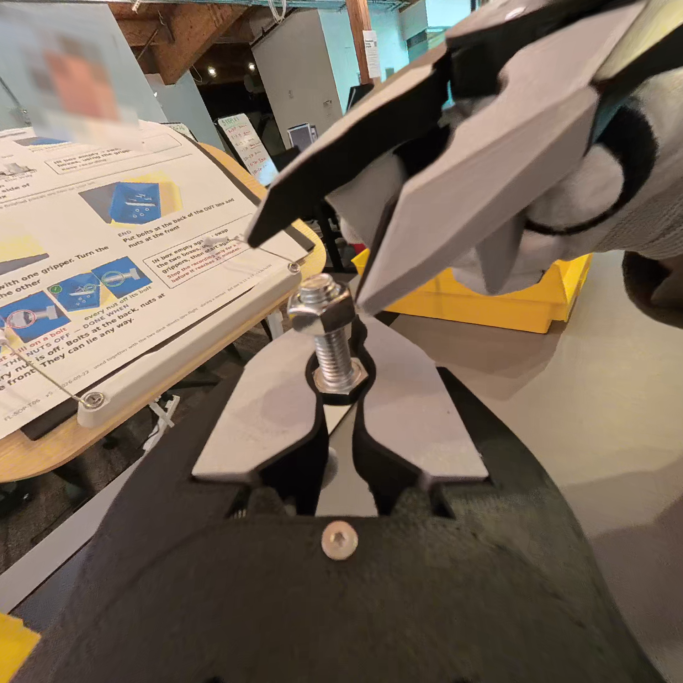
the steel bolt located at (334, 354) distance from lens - 0.081 meters
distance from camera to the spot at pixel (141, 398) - 0.215 meters
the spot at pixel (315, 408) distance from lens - 0.079 meters
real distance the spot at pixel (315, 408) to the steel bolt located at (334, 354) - 0.016 meters
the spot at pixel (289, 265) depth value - 0.286 meters
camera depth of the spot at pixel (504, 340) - 0.368 meters
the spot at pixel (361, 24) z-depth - 3.362 meters
